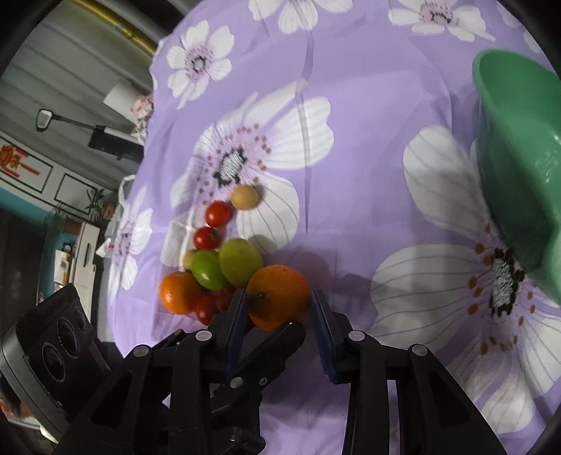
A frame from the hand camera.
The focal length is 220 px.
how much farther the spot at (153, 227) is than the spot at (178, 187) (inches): 1.8
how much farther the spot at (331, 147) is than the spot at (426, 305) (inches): 2.9
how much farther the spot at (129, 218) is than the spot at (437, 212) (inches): 10.8
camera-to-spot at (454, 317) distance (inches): 3.2
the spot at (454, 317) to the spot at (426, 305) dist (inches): 0.9
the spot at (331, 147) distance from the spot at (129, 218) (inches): 16.5
